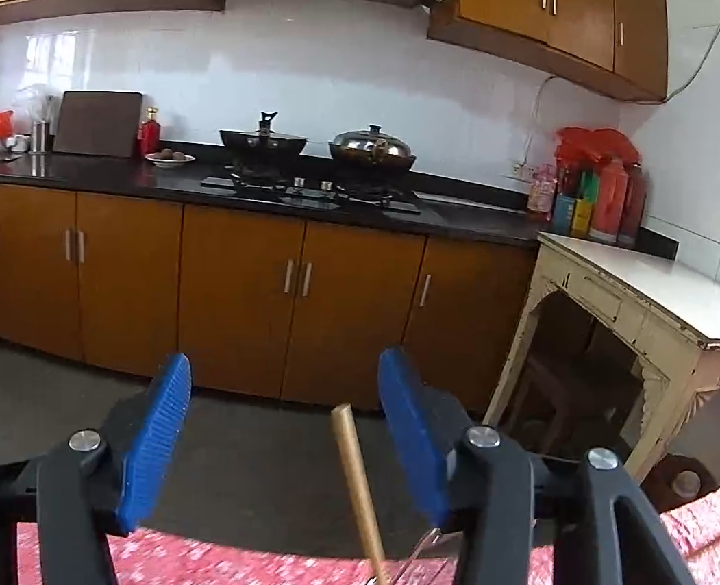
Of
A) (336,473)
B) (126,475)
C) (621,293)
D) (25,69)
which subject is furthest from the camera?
(25,69)

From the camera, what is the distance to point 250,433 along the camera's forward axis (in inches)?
50.58

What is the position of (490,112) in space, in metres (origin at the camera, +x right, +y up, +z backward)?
(0.594, 0.757, -1.669)

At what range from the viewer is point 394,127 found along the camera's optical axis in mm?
1647

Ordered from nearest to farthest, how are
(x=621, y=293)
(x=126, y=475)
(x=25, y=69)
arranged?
(x=126, y=475) < (x=621, y=293) < (x=25, y=69)

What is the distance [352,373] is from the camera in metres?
1.411

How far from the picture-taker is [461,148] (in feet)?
5.612

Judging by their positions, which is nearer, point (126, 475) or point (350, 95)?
point (126, 475)

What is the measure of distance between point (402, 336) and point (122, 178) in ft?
3.459

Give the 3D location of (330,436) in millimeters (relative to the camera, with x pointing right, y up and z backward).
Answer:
(-86, -486, -1367)

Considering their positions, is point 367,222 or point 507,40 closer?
point 367,222

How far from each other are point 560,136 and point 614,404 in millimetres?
1247

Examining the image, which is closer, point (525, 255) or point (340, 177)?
point (525, 255)

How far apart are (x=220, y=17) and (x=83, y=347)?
4.648 feet

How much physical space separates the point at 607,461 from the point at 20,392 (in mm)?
1569

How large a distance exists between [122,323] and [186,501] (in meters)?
0.641

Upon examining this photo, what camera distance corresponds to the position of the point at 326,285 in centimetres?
127.6

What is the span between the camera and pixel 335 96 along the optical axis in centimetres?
157.1

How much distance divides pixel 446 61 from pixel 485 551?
1846mm

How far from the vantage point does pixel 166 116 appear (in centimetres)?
150.7

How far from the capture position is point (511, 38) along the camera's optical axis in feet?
4.208

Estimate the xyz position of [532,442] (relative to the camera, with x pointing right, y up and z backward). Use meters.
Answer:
(0.596, -0.510, -1.285)

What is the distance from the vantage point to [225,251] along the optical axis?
1.198m
